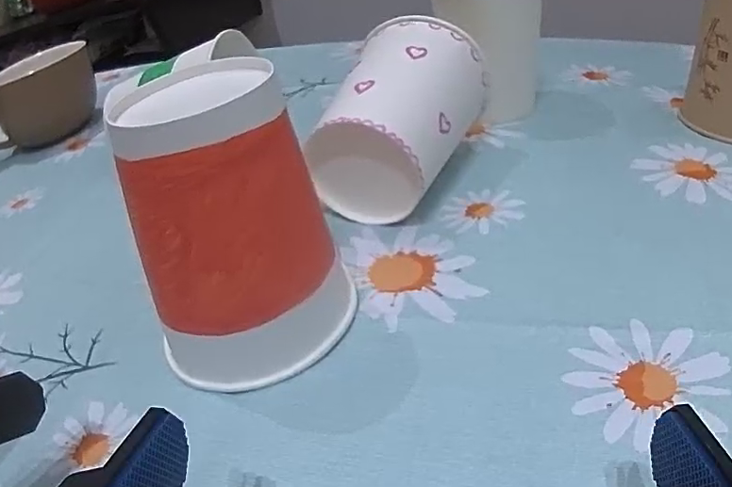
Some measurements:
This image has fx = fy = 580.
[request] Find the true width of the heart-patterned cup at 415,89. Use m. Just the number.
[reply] 0.056
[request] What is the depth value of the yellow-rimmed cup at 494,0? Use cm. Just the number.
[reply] 28.6
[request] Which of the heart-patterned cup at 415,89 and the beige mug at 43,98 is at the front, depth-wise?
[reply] heart-patterned cup
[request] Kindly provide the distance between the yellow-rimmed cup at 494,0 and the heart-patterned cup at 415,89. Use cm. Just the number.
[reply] 8.9
